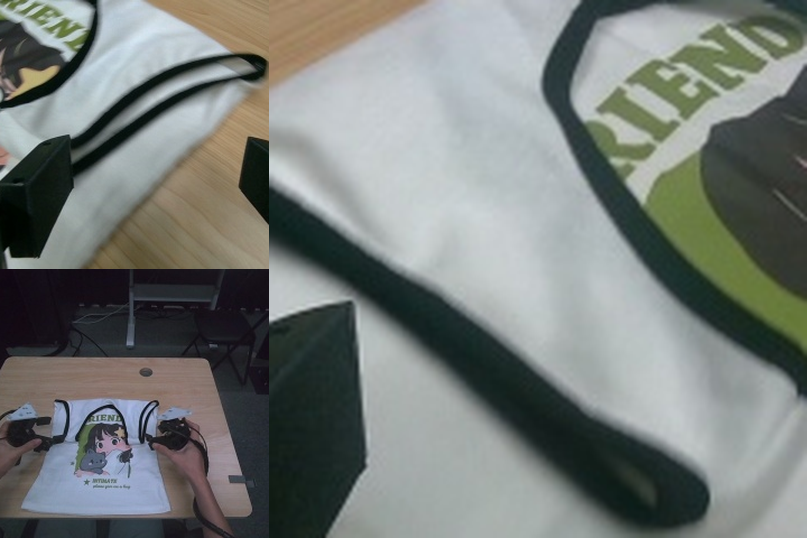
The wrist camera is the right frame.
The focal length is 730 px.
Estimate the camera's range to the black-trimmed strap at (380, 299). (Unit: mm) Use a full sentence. From the lens, the black-trimmed strap at (380, 299) is about 165mm away.
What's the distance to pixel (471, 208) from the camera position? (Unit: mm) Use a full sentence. The range from the camera to pixel (471, 208) is 181mm.
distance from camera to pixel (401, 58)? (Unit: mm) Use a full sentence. In this image, the depth of pixel (401, 58) is roughly 204mm.
